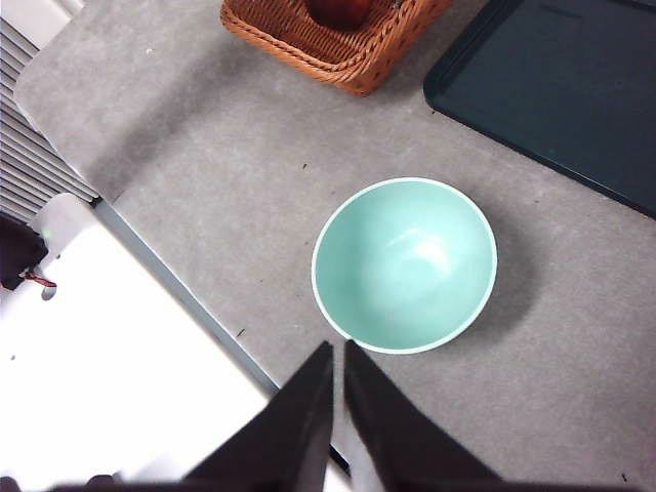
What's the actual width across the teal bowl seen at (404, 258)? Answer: approx. 12.5cm
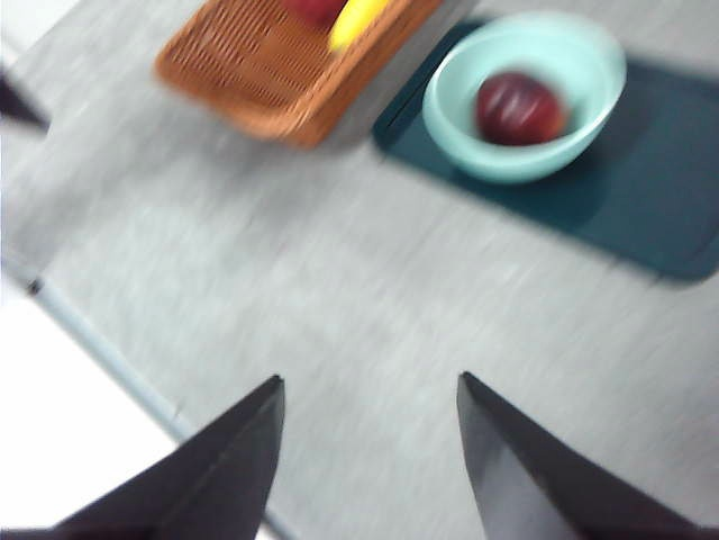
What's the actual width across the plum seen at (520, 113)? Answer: approx. 5.6cm
